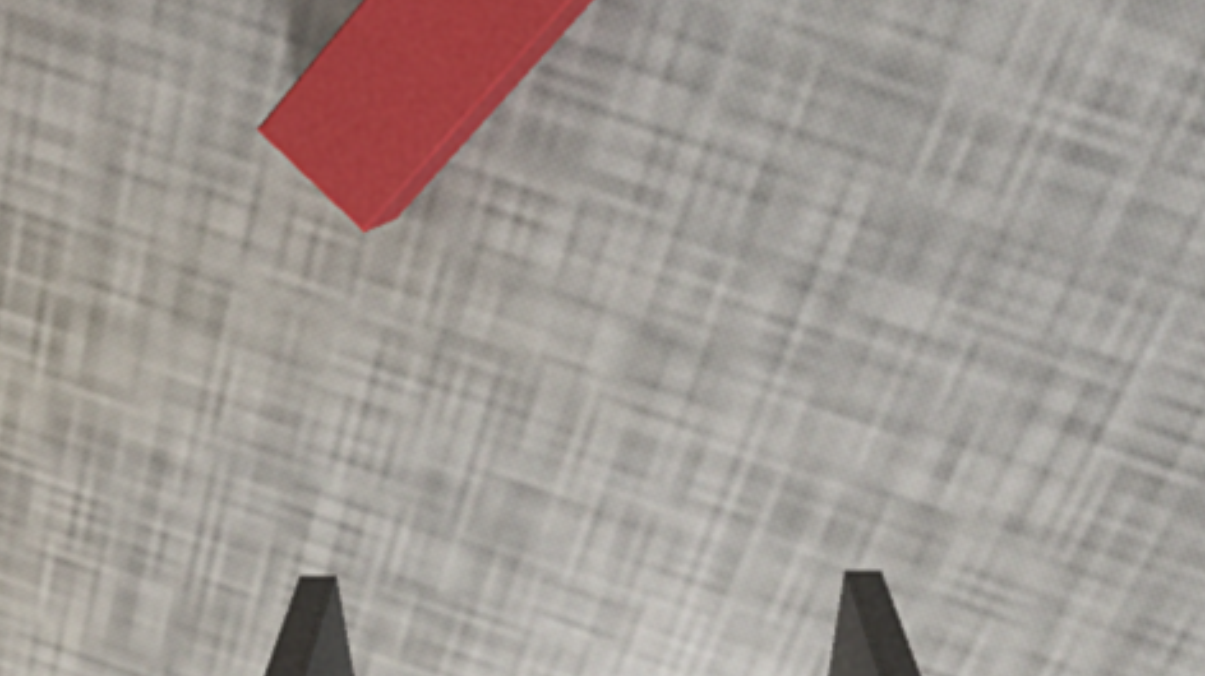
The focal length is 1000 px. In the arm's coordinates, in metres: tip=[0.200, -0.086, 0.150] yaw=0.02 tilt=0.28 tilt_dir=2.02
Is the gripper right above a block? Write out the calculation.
Block: at (448, 31)
Where the gripper would land: (656, 339)
Error right in the picture ≈ -0.052 m
Error up in the picture ≈ 0.085 m
Picture right, in the arm's axes = (cos(yaw), sin(yaw)) = (cos(0.02), sin(0.02)) = (1.000, 0.020)
Picture up, in the arm's axes = (-sin(yaw), cos(yaw)) = (-0.020, 1.000)
Move = error right * picture right + error up * picture up = -0.052 * (1.000, 0.020) + 0.085 * (-0.020, 1.000) = (-0.054, 0.084) m
New position = tip + move = (0.200, -0.086) + (-0.054, 0.084) = (0.146, -0.002) m
Distance to move = sqrt((-0.054)^2 + 0.084^2) = 0.100 m
Lined up (within 0.02 m)? 0.100 >= 0.02, so no
